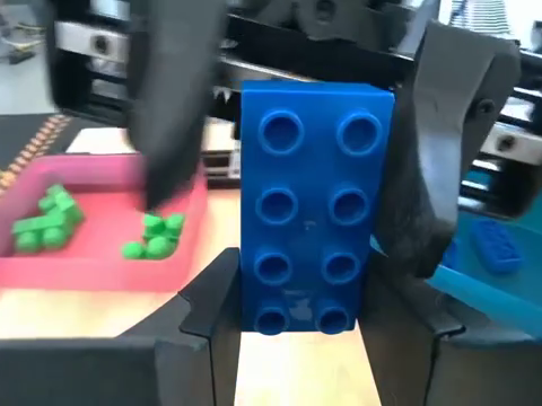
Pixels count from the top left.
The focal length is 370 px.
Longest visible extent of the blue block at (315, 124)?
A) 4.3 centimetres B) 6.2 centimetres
B
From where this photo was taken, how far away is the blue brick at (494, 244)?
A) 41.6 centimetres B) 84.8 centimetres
A
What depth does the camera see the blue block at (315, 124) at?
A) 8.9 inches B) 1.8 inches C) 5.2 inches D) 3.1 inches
D
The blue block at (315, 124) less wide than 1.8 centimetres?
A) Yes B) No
B
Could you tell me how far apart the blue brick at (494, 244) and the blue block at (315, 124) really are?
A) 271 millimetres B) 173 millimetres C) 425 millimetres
C
